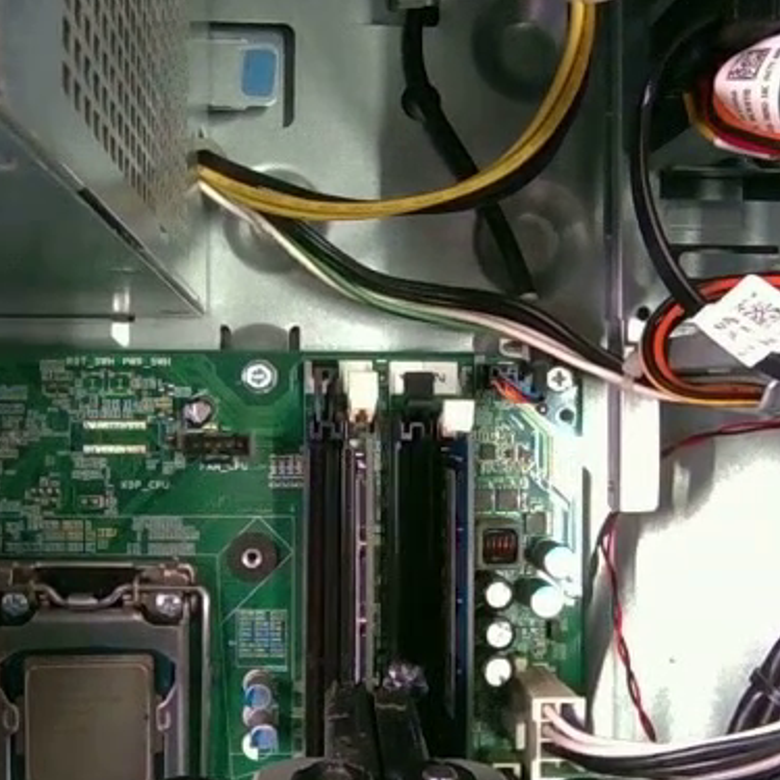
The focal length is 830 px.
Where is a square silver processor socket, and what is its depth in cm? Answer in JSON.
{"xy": [88, 708], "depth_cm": 19.0}
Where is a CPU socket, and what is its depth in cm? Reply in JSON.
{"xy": [102, 668], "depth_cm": 19.1}
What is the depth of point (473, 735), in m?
0.188
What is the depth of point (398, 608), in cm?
19.1
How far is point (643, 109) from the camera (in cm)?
14.5
